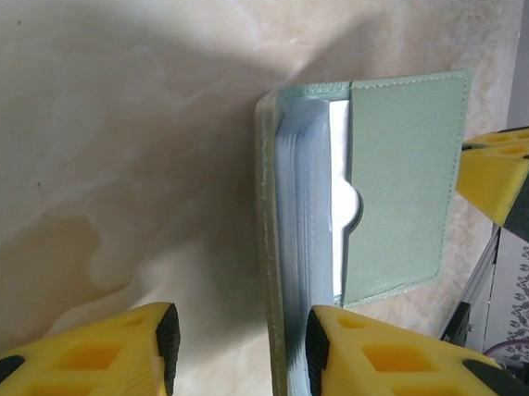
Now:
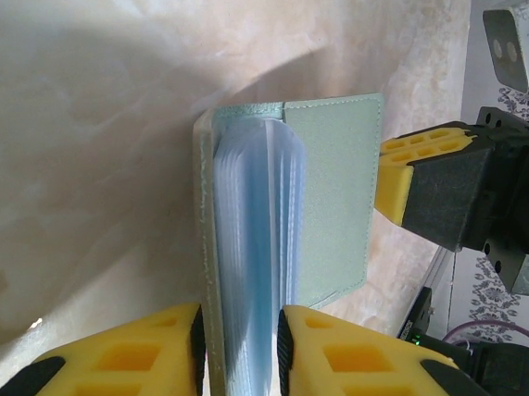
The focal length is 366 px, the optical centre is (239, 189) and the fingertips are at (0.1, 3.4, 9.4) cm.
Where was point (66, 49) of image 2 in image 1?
[165, 24]
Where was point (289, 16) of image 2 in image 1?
[356, 9]
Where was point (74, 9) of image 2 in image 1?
out of view
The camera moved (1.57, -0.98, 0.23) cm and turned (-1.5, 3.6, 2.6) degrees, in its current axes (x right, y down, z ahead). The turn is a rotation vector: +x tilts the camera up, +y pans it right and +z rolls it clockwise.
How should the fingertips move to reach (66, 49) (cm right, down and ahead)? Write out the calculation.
Same point in image 1: (165, 24)
Lens distortion: small
Corrected for the turn = (165, 24) rotated by (1.5, -3.6, -2.6) degrees = (132, 14)
Parallax in x = 132 - 66 = 66 px
Pixels from centre = 132 - 239 = -107 px
Depth = (focal length * move right - pixels from centre * move ahead) / parallax = (366 * 1.57 - (-107) * 0.23) / 66 = (574.62 - (-24.61)) / 66 = 599.23 / 66 = 9.1 cm
Right of the camera = (x - centre x) * depth / focal length = (66 - 239) * 9.1 / 366 = -4.3 cm
Down from the camera = (y - centre y) * depth / focal length = (49 - 189) * 9.1 / 366 = -3.5 cm
Offset = (right, down, depth) - fingertips = (-4.3, -3.5, 9.1) - (0.1, 3.4, 9.4) = (-4.4, -6.9, -0.3) cm
Would closing now pinch that exact spot? no
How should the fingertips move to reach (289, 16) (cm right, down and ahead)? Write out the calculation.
Same point in image 1: (356, 9)
Lens distortion: small
Corrected for the turn = (356, 9) rotated by (1.5, -3.6, -2.6) degrees = (324, -4)
Parallax in x = 324 - 289 = 35 px
Pixels from centre = 324 - 239 = 85 px
Depth = (focal length * move right - pixels from centre * move ahead) / parallax = (366 * 1.57 - 85 * 0.23) / 35 = (574.62 - 19.55) / 35 = 555.07 / 35 = 15.9 cm
Right of the camera = (x - centre x) * depth / focal length = (289 - 239) * 15.9 / 366 = 2.2 cm
Down from the camera = (y - centre y) * depth / focal length = (16 - 189) * 15.9 / 366 = -7.5 cm
Offset = (right, down, depth) - fingertips = (2.2, -7.5, 15.9) - (0.1, 3.4, 9.4) = (2.1, -10.9, 6.5) cm
Would closing now pinch that exact spot? no
